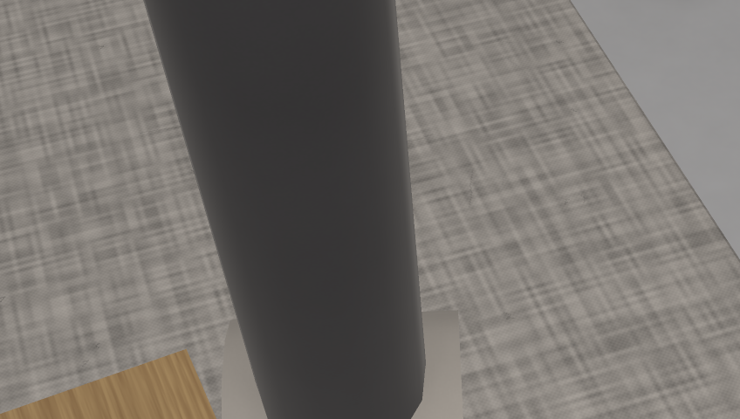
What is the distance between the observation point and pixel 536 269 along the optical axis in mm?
754

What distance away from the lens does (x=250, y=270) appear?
0.394 metres

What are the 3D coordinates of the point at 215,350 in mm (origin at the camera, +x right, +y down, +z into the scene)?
(-69, 63, 732)

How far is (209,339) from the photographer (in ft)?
2.419

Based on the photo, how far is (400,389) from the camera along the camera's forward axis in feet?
1.522

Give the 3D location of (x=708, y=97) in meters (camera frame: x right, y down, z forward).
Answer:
(0.451, -0.150, 2.192)

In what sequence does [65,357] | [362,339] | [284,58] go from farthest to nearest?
[65,357] > [362,339] > [284,58]

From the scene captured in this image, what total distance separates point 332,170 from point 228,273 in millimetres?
68

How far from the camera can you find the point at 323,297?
399 millimetres

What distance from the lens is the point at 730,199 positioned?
2.057 m

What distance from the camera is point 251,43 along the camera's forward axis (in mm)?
311

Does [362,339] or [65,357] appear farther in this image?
[65,357]

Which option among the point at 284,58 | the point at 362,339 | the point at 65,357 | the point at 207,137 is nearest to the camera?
the point at 284,58

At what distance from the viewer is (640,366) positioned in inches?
27.96

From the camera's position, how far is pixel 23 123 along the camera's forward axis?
0.848m

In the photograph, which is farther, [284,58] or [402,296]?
[402,296]

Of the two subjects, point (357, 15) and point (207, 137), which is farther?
point (207, 137)

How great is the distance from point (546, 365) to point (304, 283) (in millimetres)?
338

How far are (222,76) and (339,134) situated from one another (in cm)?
3.3

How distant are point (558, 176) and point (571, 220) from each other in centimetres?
3.0

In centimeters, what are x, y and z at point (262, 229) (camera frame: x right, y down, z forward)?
(-2.4, 0.4, 37.3)

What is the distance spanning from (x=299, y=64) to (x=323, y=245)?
7.0cm

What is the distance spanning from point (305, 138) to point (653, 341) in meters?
0.409
